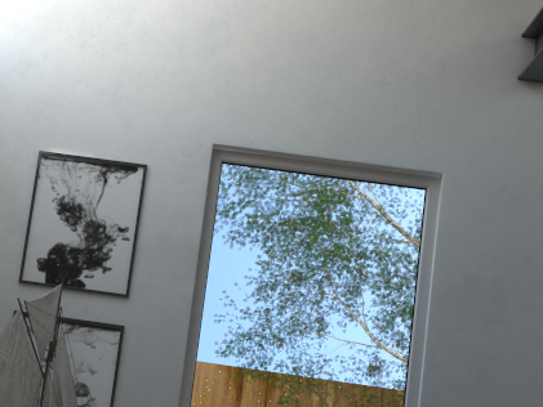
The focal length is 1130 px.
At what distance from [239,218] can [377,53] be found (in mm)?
935

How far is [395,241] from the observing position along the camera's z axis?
4919 millimetres

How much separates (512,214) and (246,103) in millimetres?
1209

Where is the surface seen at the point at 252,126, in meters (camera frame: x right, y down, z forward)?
(-0.09, -0.33, 4.90)

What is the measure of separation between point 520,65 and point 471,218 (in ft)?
2.34

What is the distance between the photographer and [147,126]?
16.0 ft

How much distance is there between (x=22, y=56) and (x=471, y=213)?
2.04 metres

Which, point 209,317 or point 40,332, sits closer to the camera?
point 40,332

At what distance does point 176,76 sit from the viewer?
194 inches

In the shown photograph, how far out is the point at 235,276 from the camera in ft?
15.9

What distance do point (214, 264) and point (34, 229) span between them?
0.79m

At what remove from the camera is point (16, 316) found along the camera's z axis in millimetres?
4211

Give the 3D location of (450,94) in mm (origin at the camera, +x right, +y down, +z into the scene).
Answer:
(762, -461, 4983)

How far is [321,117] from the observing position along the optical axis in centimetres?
493

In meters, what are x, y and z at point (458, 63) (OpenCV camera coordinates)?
(0.80, -0.60, 5.02)

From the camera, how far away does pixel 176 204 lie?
4.81m

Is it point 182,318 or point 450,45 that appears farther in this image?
point 450,45

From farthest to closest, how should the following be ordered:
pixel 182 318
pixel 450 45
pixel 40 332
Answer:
pixel 450 45
pixel 182 318
pixel 40 332

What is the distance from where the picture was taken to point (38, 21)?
4.96m

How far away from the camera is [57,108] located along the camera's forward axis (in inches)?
192

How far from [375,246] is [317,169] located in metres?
0.41

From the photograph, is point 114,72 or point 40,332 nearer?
point 40,332

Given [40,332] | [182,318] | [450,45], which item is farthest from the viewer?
[450,45]
